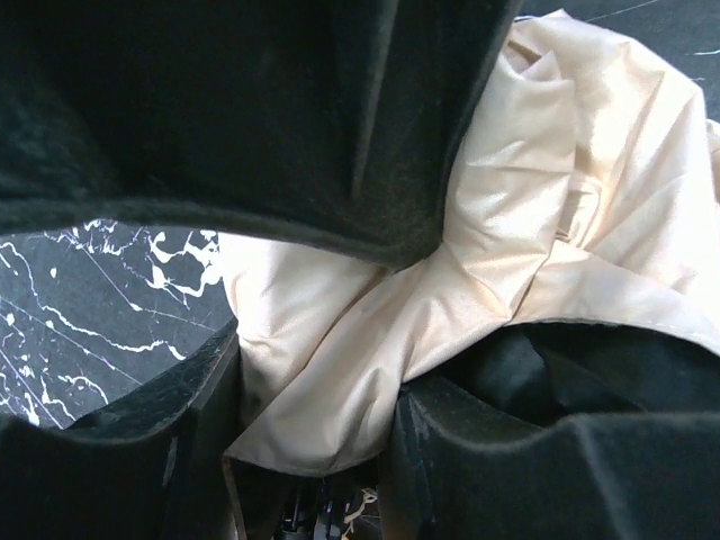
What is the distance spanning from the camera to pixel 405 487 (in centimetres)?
9.5

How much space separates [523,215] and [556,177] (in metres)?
0.01

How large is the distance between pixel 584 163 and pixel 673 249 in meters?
0.03

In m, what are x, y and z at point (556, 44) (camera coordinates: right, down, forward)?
(0.045, -0.052, 0.116)

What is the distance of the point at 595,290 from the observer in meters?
0.10

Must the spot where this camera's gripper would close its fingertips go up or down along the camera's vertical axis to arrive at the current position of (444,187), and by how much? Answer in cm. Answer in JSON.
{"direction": "up", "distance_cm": 3.5}

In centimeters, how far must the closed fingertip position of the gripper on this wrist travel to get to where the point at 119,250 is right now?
11.2

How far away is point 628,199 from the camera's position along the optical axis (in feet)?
0.38

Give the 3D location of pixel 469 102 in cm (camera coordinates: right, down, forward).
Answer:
(1.8, -2.7, 8.2)

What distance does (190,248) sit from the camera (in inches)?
7.47

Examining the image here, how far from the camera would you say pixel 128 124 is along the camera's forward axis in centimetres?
4.6

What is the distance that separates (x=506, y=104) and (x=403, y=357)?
0.171ft

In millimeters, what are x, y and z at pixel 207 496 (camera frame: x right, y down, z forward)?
(-30, 45, 93)

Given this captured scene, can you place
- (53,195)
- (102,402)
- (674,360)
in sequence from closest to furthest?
(53,195) → (674,360) → (102,402)

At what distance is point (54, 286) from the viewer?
228 mm

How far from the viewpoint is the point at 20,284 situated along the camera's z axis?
0.790ft

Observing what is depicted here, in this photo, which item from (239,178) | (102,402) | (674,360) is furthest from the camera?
(102,402)

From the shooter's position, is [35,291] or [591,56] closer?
[591,56]

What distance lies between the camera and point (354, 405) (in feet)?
0.32

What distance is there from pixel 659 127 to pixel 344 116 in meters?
0.08

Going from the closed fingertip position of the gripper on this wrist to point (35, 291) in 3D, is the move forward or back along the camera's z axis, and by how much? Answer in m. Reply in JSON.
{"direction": "forward", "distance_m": 0.087}

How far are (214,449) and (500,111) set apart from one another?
87 millimetres

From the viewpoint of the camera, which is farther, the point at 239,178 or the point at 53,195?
the point at 239,178

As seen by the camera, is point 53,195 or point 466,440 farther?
point 466,440

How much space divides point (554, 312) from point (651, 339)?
0.02 metres

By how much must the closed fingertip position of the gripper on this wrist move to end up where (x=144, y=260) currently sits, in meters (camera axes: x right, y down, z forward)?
(-0.076, -0.023, 0.053)

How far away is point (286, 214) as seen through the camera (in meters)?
0.07
